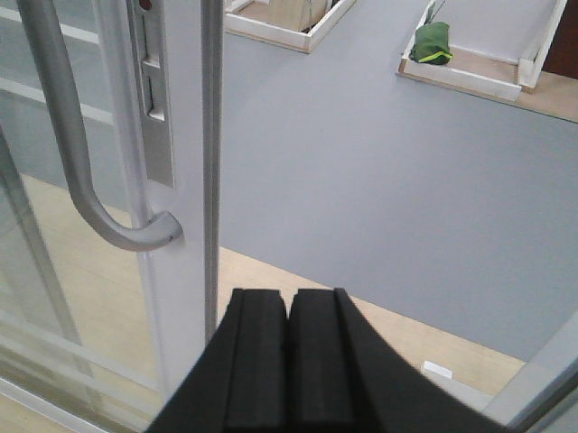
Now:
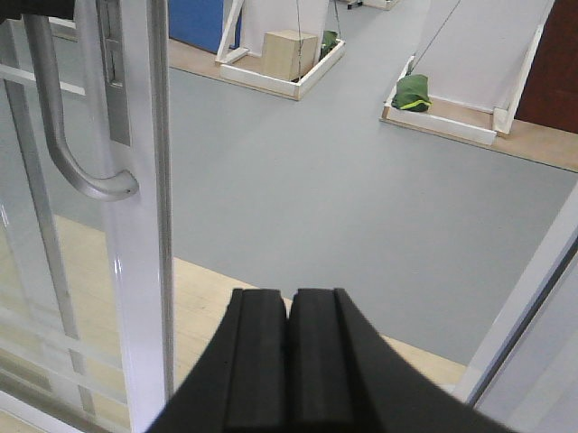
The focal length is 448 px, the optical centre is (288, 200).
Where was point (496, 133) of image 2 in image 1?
[521, 87]
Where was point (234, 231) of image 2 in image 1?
[243, 202]
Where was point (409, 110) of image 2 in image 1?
[428, 63]
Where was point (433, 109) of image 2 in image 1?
[453, 61]
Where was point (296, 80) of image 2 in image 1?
[307, 30]
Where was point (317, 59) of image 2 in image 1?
[329, 6]
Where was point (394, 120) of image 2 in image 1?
[412, 74]
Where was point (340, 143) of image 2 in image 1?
[354, 102]
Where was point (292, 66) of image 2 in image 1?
[302, 14]
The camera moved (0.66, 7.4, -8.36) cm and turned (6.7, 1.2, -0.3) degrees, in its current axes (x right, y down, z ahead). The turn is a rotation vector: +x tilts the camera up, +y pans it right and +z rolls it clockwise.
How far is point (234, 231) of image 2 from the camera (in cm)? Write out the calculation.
Same point in image 1: (243, 202)
Lens distortion: small
With the camera's turn undone = (243, 202) rotated by (-6.7, -1.2, 0.3) degrees = (233, 254)
Disparity in y = 254 - 231 = 23 px
Pixels from centre = 254 - 200 = 54 px
Depth = (focal length * move down - pixels from centre * move ahead) / disparity = (448 * 7.4 - 54 * (-8.36)) / 23 = (3315.2 - (-451.44)) / 23 = 3766.64 / 23 = 163.8 cm
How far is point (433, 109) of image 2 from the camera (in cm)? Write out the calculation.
Same point in image 1: (453, 61)
Lens distortion: small
With the camera's turn undone = (453, 61) rotated by (-6.7, -1.2, 0.3) degrees = (438, 118)
Disparity in y = 118 - 109 = 9 px, too small to triangulate
Estimated depth ~ 284.2 cm
